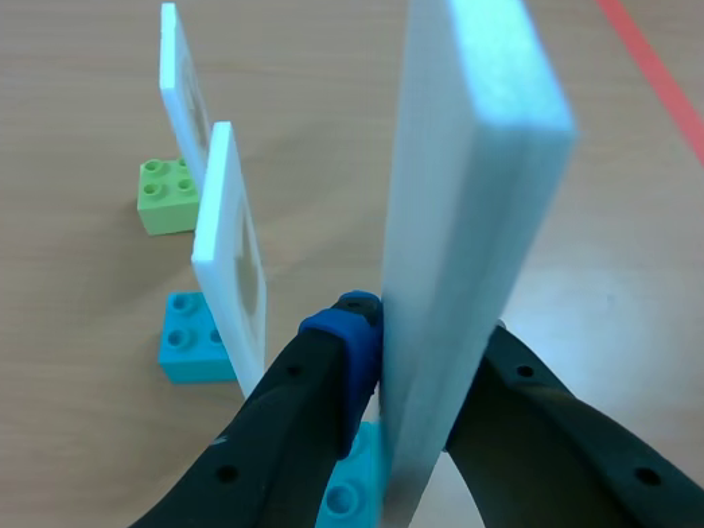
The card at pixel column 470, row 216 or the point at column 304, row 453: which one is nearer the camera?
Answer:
The card at pixel column 470, row 216.
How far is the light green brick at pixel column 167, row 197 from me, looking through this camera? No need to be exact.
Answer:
9 inches.
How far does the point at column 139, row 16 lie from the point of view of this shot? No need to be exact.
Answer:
14 inches.
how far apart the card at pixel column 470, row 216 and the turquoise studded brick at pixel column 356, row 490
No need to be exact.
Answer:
5 inches.
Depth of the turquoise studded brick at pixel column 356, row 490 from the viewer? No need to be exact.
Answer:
6 inches.
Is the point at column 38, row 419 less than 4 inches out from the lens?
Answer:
No.
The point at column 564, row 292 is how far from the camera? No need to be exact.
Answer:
10 inches.
